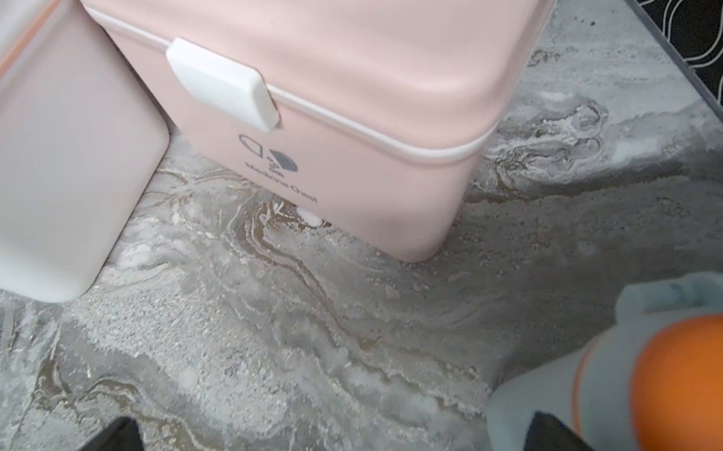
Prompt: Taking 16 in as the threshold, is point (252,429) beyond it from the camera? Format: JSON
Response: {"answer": false}

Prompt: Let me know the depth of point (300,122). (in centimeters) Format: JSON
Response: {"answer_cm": 16.8}

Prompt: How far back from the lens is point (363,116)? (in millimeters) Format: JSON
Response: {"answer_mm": 144}

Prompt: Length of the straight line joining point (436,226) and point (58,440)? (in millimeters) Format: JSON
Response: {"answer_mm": 250}

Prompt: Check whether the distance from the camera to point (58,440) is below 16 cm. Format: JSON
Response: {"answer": false}

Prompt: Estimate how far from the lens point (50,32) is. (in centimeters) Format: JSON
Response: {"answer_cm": 18.5}

